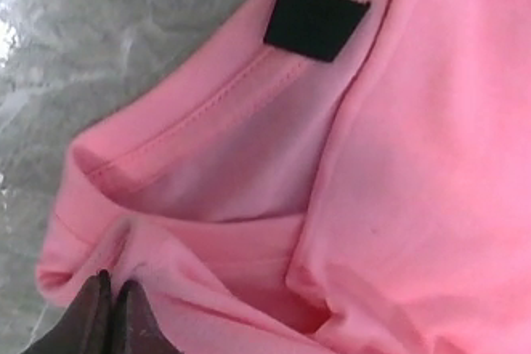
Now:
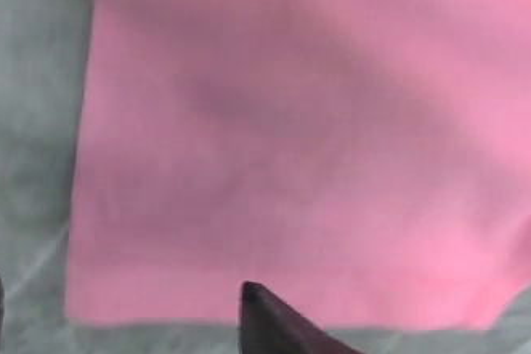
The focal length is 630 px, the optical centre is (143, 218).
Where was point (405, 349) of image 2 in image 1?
out of view
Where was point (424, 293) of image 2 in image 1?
out of view
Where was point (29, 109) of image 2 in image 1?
hidden
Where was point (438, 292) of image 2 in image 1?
out of view
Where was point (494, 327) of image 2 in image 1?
out of view
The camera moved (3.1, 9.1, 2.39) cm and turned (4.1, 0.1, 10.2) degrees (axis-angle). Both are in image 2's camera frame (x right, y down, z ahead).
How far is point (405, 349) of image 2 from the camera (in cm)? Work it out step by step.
In image 1: out of view, so can't triangulate
Depth by eye ≈ 24.9 cm
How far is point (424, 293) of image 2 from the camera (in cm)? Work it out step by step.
In image 1: out of view, so can't triangulate
Depth by eye ≈ 23.7 cm
